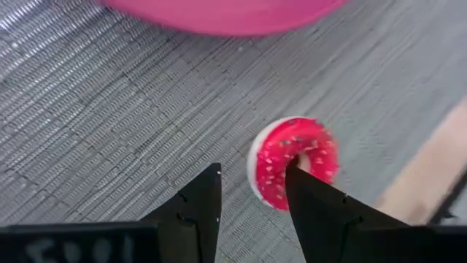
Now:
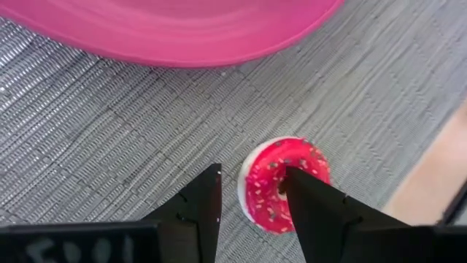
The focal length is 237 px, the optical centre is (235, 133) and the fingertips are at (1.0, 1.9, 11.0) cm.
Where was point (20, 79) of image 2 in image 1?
[34, 36]
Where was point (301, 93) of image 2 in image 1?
[314, 75]
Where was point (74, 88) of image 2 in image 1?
[90, 50]
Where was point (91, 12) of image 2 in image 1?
out of view
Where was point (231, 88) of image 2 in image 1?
[247, 63]
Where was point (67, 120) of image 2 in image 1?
[81, 84]
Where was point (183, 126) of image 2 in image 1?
[197, 99]
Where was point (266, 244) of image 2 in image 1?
[270, 222]
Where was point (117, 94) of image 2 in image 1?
[132, 60]
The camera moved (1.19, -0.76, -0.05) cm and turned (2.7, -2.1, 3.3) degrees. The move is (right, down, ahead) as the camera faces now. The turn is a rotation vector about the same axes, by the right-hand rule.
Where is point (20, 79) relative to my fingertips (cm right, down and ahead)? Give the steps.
In image 1: (34, 36)
Lens distortion: small
Corrected for the turn = (34, 36) rotated by (-2.7, 2.1, -3.3) degrees = (47, 62)
Disparity in x = 47 - 20 = 27 px
Pixels from centre = 47 - 235 = -188 px
Depth = (focal length * move right - pixels from centre * move ahead) / disparity = (237 * 1.19 - (-188) * (-0.05)) / 27 = (282.03 - 9.4) / 27 = 272.63 / 27 = 10.1 cm
Right of the camera = (x - centre x) * depth / focal length = (20 - 235) * 10.1 / 237 = -9.2 cm
Down from the camera = (y - centre y) * depth / focal length = (79 - 133) * 10.1 / 237 = -2.3 cm
Offset = (right, down, depth) - fingertips = (-9.2, -2.3, 10.1) - (1.0, 1.9, 11.0) = (-10.2, -4.2, -0.9) cm
Between the fingers? no
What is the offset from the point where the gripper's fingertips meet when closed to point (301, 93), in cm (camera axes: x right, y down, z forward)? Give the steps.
In image 1: (314, 75)
Lens distortion: small
Corrected for the turn = (314, 75) rotated by (-2.7, 2.1, -3.3) degrees = (320, 81)
Disparity in x = 320 - 301 = 19 px
Pixels from centre = 320 - 235 = 85 px
Depth = (focal length * move right - pixels from centre * move ahead) / disparity = (237 * 1.19 - 85 * (-0.05)) / 19 = (282.03 - (-4.25)) / 19 = 286.28 / 19 = 15.1 cm
Right of the camera = (x - centre x) * depth / focal length = (301 - 235) * 15.1 / 237 = 4.2 cm
Down from the camera = (y - centre y) * depth / focal length = (93 - 133) * 15.1 / 237 = -2.5 cm
Offset = (right, down, depth) - fingertips = (4.2, -2.5, 15.1) - (1.0, 1.9, 11.0) = (3.2, -4.4, 4.1) cm
Between the fingers? no
